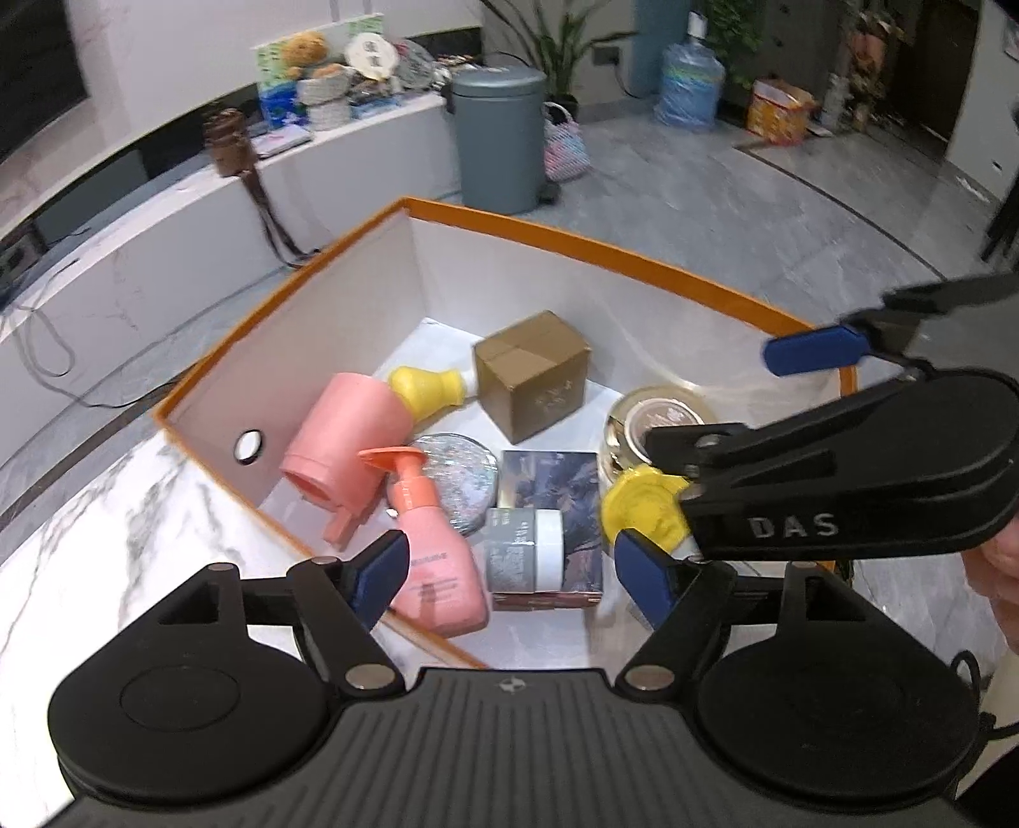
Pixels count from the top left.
will need to grip the brown carton at (532, 373), how wide is it Around 8.0 centimetres
Can you see whether the pink pump bottle at (434, 561) or the yellow tape measure at (644, 507) is farther from the camera? The yellow tape measure
How far is the grey jar at (526, 558) to the pink pump bottle at (434, 561)? Around 4.1 centimetres
